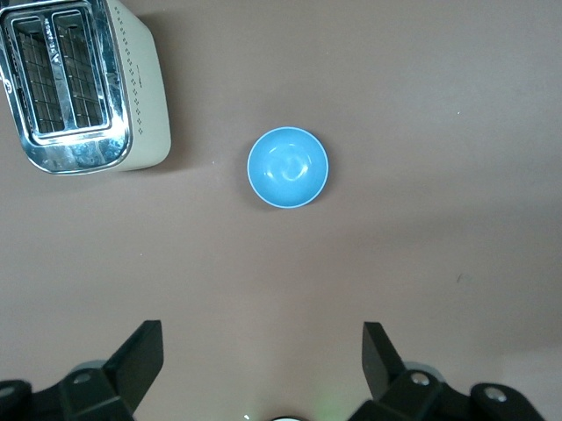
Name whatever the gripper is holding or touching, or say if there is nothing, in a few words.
Nothing, the gripper is empty.
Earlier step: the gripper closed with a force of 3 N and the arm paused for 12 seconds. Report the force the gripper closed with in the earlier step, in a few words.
3 N
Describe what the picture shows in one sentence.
A small blue bowl and a white and chrome two-slot toaster sit on a plain greyish surface, with two black gripper fingers at the bottom edge.
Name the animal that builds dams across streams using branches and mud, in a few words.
The beaver
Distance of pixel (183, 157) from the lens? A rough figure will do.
Close to 24 inches.
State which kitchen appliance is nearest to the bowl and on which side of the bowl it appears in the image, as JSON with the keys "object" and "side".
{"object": "toaster", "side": "left"}
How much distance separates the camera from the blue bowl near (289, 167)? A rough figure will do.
It's 24 inches away.
